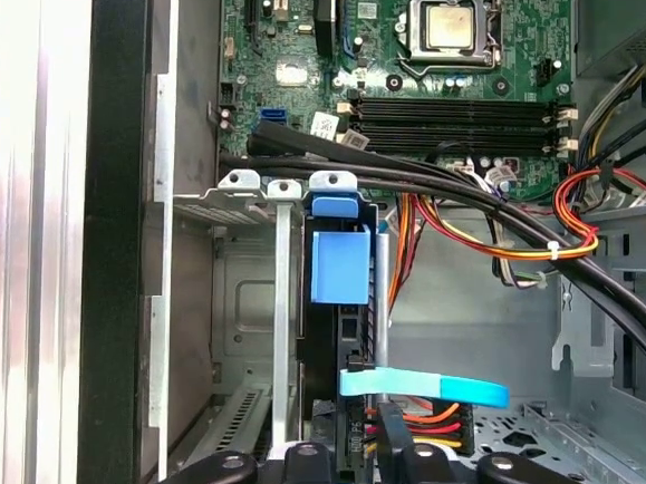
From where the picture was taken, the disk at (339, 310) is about 16.3 cm away.
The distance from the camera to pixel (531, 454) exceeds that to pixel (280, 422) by 8.2 cm.
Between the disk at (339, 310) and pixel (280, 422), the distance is 4.6 cm.
